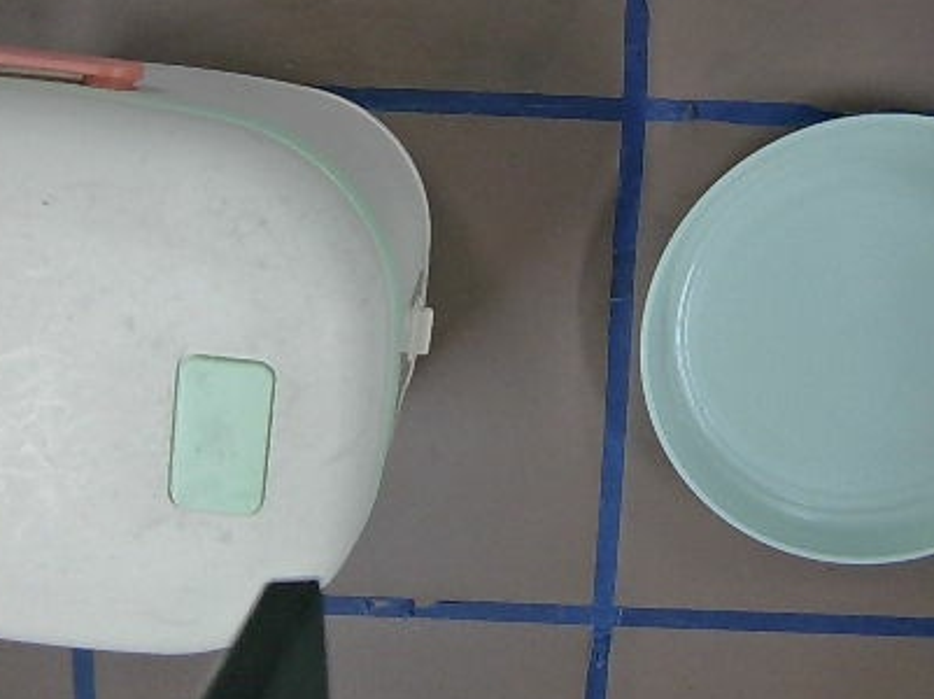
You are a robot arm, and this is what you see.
How far is the button from the end effector fingertips, in inches?
Answer: 6.9 inches
